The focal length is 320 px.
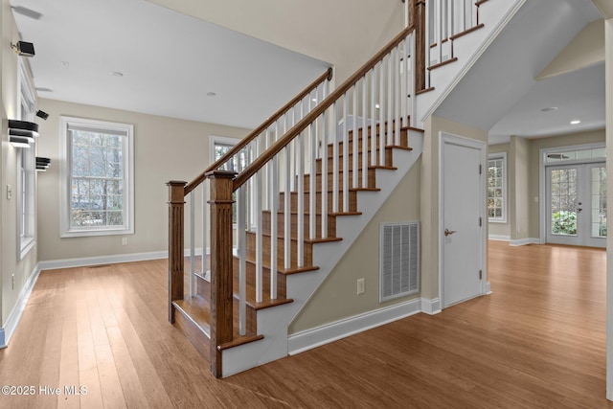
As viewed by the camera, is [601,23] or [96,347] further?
[601,23]

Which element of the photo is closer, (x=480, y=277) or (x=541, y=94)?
(x=480, y=277)

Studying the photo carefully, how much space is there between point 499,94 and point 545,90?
73.0 inches

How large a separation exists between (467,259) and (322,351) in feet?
6.88

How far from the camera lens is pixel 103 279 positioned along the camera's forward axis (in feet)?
14.6

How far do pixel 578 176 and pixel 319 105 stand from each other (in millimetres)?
8118

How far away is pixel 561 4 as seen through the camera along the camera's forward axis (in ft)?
9.01

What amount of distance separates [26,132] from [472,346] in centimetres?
409

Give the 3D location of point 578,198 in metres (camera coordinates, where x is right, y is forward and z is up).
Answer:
(6.39, 7.56, 0.13)

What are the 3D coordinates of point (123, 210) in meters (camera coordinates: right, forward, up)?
(-3.26, 5.73, -0.10)

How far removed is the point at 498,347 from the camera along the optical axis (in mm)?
2426

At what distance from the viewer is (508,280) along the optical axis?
4.46 m

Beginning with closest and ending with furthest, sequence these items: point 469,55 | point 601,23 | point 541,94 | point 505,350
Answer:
point 505,350 < point 469,55 < point 601,23 < point 541,94

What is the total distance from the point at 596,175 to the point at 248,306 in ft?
28.7

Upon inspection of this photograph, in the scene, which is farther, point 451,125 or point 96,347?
point 451,125

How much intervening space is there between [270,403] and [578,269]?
5.54 m

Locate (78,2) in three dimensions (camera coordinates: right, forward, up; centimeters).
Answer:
(-187, 264, 166)

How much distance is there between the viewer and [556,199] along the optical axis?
8008 mm

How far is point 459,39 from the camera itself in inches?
113

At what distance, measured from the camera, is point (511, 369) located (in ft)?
6.92

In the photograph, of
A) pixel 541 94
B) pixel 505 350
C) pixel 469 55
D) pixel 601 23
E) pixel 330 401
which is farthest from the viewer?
pixel 541 94

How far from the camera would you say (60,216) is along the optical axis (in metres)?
5.10

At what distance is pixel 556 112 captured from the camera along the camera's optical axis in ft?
18.9
